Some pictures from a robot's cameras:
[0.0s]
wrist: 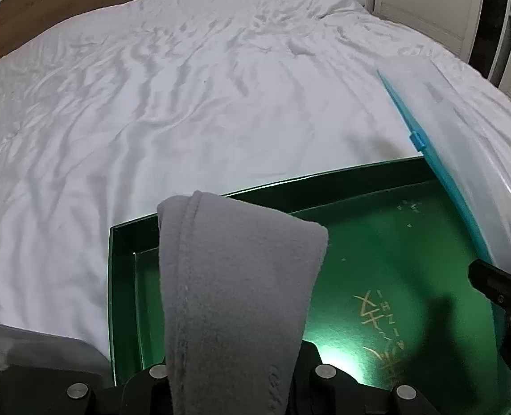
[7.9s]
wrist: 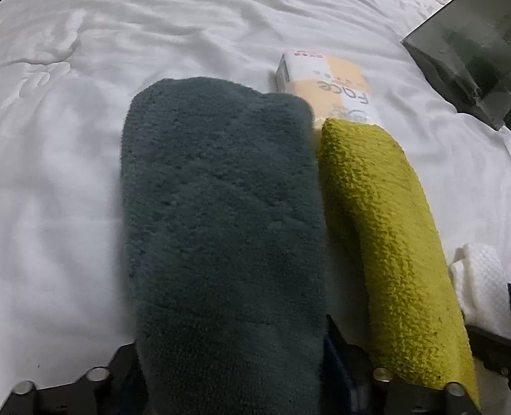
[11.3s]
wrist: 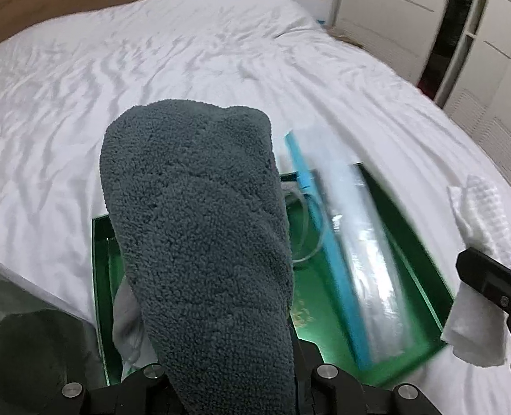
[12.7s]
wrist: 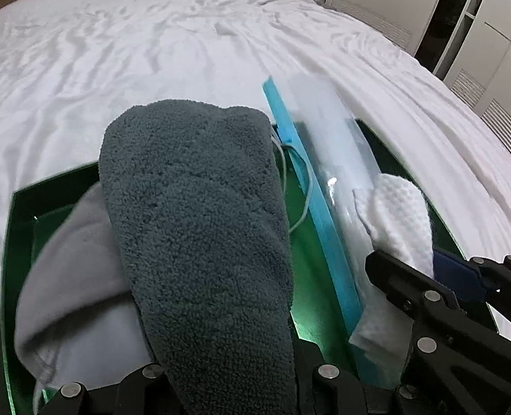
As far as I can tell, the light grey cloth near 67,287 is 11.2 cm from the camera.
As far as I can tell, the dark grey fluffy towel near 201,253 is 7.1 cm from the camera.
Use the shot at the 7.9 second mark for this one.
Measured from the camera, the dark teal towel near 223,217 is 6.8 cm away.
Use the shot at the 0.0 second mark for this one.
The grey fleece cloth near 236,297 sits 7.1 cm from the camera.
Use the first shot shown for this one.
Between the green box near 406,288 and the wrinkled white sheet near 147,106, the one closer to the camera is the green box.
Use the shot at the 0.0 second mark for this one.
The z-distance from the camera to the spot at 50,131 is 31.5 cm.
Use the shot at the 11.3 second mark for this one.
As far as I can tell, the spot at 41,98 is 44.0 cm from the camera.
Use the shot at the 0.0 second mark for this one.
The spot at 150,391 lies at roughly 5.9 cm from the camera.
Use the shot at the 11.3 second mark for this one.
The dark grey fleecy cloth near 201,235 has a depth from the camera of 7.3 cm.
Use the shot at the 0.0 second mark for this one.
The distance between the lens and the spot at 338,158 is 24.5 cm.
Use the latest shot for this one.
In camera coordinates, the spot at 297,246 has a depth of 18.9 cm.
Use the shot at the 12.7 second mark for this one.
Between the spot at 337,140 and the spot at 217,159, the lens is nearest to the spot at 217,159.
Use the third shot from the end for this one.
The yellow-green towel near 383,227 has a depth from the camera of 8.4 cm.
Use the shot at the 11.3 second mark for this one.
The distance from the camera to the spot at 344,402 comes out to 5.8 cm.
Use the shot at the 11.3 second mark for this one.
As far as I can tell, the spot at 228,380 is 6.0 cm from the camera.
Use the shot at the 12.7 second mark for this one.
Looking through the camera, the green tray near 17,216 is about 14.9 cm away.
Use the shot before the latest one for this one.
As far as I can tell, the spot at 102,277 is 21.0 cm from the camera.
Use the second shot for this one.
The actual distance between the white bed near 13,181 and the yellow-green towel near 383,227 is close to 18.0 cm.
